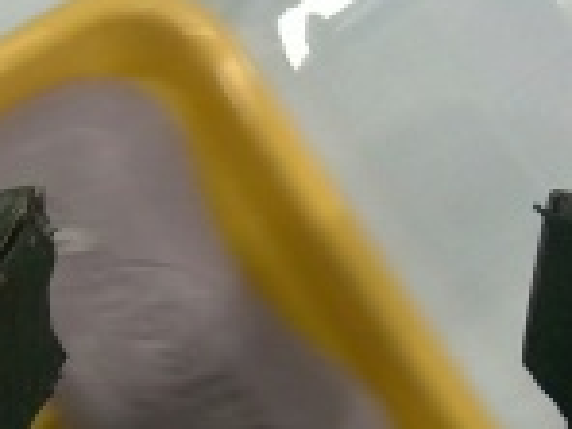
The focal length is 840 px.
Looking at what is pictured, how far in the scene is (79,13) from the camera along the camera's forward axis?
146 mm

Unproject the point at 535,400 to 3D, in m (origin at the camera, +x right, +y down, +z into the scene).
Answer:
(0.049, 0.037, 0.171)

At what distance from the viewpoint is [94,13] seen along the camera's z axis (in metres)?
0.15

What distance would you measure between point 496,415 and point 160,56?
0.10 metres

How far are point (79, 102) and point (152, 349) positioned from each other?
4.7 cm

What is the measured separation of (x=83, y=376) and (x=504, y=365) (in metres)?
0.09

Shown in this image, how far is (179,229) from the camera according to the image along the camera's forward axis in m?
0.15

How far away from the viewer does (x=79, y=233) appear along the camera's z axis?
140mm

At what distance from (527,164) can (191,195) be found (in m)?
0.08

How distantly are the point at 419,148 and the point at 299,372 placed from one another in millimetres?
61

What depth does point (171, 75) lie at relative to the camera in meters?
0.16

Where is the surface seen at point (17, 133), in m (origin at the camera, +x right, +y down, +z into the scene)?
(-0.049, -0.015, 0.149)

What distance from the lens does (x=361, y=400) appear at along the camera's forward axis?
0.15 metres

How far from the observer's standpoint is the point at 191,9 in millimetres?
150

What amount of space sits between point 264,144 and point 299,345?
3.6cm

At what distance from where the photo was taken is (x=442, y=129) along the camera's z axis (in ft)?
0.61

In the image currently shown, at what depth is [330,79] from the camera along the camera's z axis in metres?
0.19

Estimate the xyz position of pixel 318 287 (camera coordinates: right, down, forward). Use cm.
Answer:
(0.5, 1.3, 14.9)
